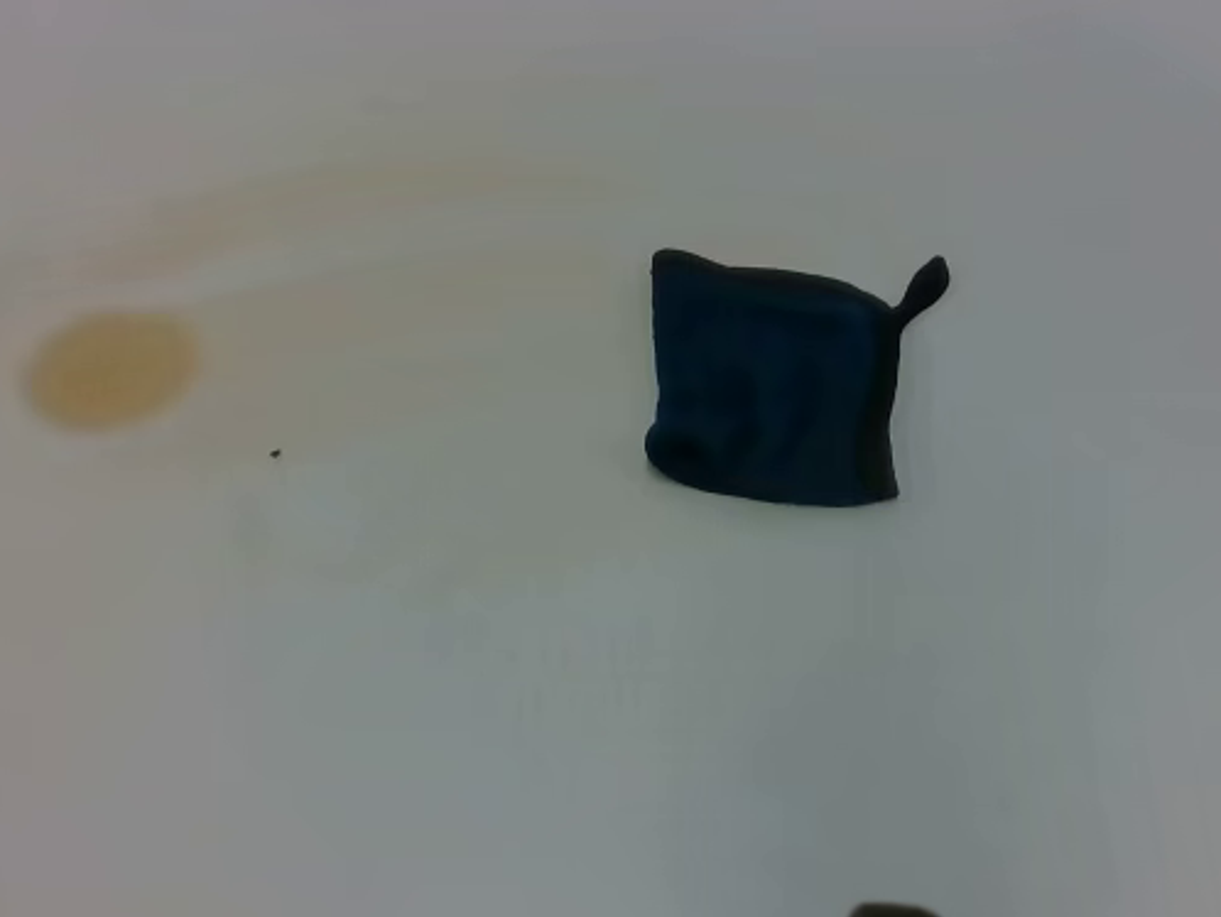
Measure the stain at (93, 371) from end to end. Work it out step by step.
Physical size ≈ 6.8 cm
Edges: (28, 371), (194, 371)
Size in the image = 194 − 28 = 166 px
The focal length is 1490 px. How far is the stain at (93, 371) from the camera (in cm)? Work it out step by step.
Distance from the camera = focal length × physical size / size in the image = 1490 × 6.8 / 166 = 61.0 cm
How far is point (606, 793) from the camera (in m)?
0.51
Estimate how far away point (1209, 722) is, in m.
0.53
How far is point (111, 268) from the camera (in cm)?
64.7
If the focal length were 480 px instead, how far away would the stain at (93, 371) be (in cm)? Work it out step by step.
Distance from the camera = focal length × physical size / size in the image = 480 × 6.8 / 166 = 19.7 cm
